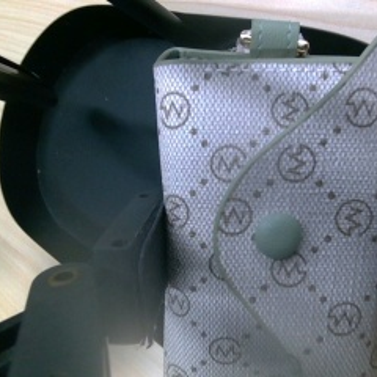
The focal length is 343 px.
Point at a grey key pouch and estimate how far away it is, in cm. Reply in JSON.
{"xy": [285, 204], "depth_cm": 7.6}
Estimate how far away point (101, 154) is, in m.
0.232
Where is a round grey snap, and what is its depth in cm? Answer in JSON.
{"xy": [278, 236], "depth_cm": 7.6}
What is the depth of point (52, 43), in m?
0.241
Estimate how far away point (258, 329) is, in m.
0.082
